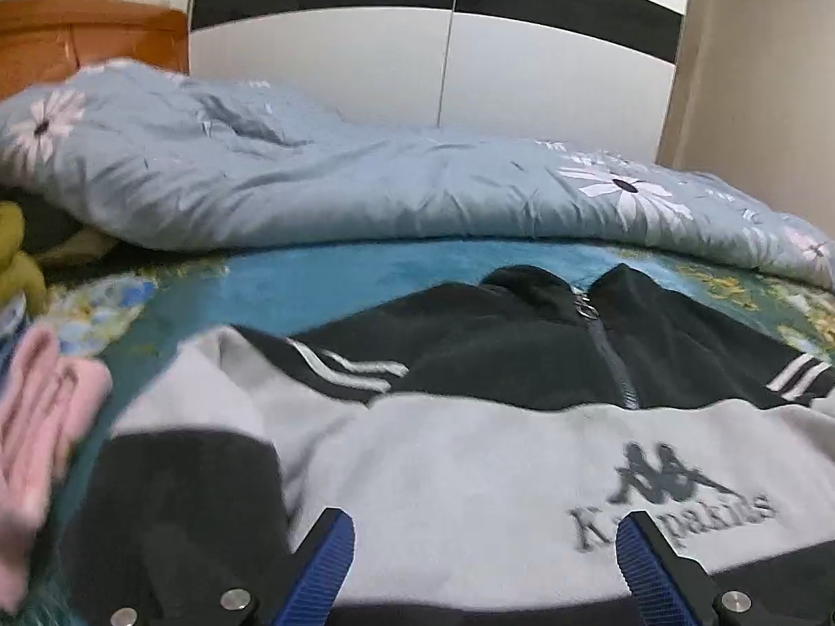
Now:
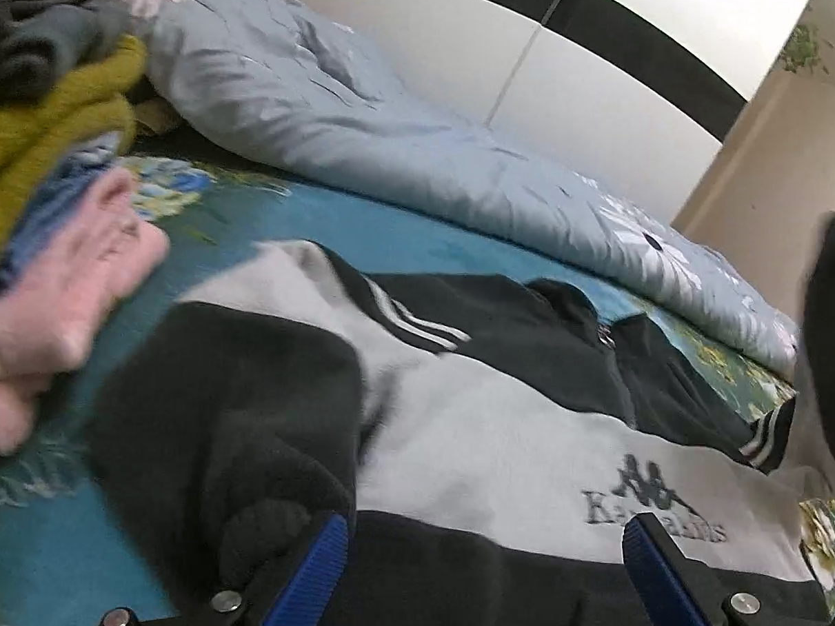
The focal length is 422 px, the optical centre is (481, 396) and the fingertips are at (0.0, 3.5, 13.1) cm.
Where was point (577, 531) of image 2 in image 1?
[563, 565]
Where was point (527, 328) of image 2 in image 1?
[487, 331]
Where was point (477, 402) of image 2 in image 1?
[422, 444]
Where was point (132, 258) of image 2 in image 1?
[76, 402]
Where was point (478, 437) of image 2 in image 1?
[423, 487]
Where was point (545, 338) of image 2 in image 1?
[511, 336]
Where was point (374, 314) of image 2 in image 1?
[304, 378]
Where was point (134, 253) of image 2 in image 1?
[77, 396]
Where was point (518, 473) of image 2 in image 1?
[480, 515]
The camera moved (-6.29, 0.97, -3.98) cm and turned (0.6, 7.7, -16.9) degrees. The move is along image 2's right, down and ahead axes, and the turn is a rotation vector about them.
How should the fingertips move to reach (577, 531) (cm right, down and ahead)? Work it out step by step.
Match in image 1: (563, 565)
Lens distortion: small
Corrected for the turn = (563, 565) rotated by (-0.6, -7.7, 16.9) degrees = (454, 577)
Disparity in x = 454 - 577 = -123 px
Pixels from centre = 454 - 481 = -27 px
Depth = (focal length * move right - pixels from centre * move ahead) / disparity = (422 * (-6.29) - (-27) * (-3.98)) / (-123) = (-2654.38 - 107.46) / (-123) = -2761.84 / (-123) = 22.5 cm
Right of the camera: about 5.4 cm
Down from the camera: about 7.6 cm
Offset = (right, down, depth) - fingertips = (5.4, 7.6, 22.5) - (0.0, 3.5, 13.1) = (5.4, 4.1, 9.4) cm
Between the fingers? no
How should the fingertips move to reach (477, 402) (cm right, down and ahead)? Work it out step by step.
Match in image 1: (422, 444)
Lens distortion: small
Corrected for the turn = (422, 444) rotated by (-0.6, -7.7, 16.9) degrees = (351, 422)
Disparity in x = 351 - 477 = -126 px
Pixels from centre = 351 - 481 = -130 px
Depth = (focal length * move right - pixels from centre * move ahead) / disparity = (422 * (-6.29) - (-130) * (-3.98)) / (-126) = (-2654.38 - 517.4) / (-126) = -3171.78 / (-126) = 25.2 cm
Right of the camera = (x - centre x) * depth / focal length = (477 - 481) * 25.2 / 422 = -0.2 cm
Down from the camera = (y - centre y) * depth / focal length = (402 - 396) * 25.2 / 422 = 0.4 cm
Offset = (right, down, depth) - fingertips = (-0.2, 0.4, 25.2) - (0.0, 3.5, 13.1) = (-0.2, -3.1, 12.1) cm
Between the fingers? no
